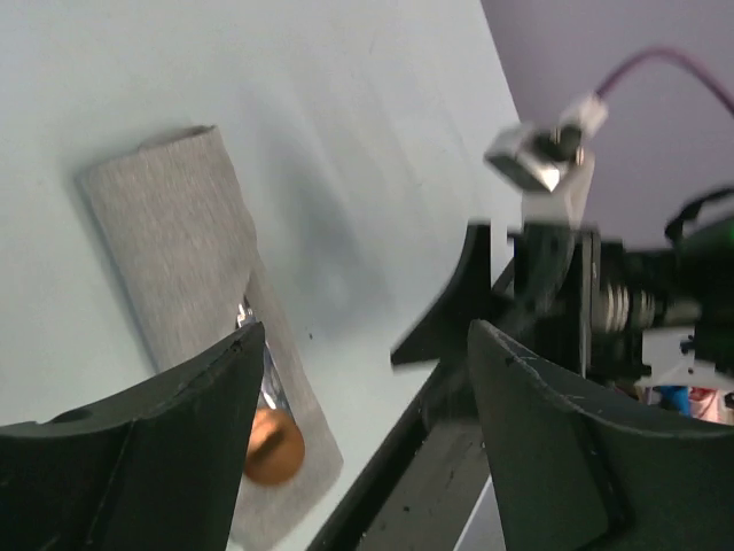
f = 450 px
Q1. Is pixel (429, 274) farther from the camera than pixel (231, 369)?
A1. yep

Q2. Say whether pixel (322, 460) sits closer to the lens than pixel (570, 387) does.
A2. nope

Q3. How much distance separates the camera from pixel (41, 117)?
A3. 0.237 meters

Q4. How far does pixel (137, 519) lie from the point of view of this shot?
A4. 0.071 meters

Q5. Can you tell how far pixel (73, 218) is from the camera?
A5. 0.244 meters

